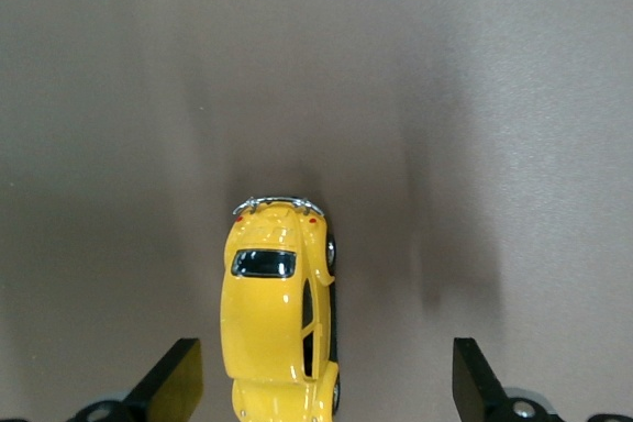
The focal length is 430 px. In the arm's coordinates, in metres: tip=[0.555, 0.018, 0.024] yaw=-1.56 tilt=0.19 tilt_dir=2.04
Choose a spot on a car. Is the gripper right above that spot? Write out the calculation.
Car: at (277, 307)
Going straight down, the gripper lands at: (346, 306)
Gap right in the image ≈ -0.020 m
Gap up in the image ≈ 0.015 m
Image right, in the arm's axes = (cos(yaw), sin(yaw)) = (cos(-1.56), sin(-1.56)) = (0.011, -1.000)
Image up, in the arm's axes = (-sin(yaw), cos(yaw)) = (1.000, 0.011)
Move = gap right × image right + gap up × image up = -0.020 × (0.011, -1.000) + 0.015 × (1.000, 0.011) = (0.015, 0.020) m
Target = tip + move = (0.555, 0.018) + (0.015, 0.020) = (0.570, 0.038) m
Length of the move = √(0.015² + 0.020²) = 0.025 m
Lined up (within 0.02 m)? 0.025 ≥ 0.02, so no
